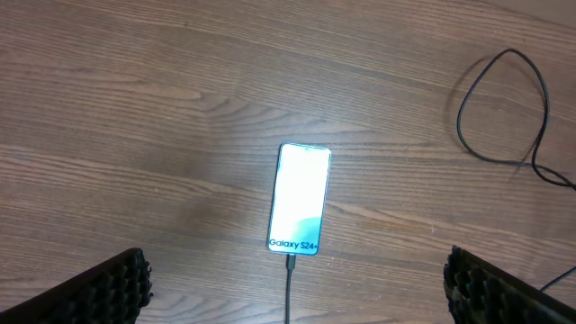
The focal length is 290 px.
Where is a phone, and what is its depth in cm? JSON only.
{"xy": [301, 187], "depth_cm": 42.6}
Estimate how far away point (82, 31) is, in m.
0.39
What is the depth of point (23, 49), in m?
0.38
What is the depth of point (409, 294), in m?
0.46
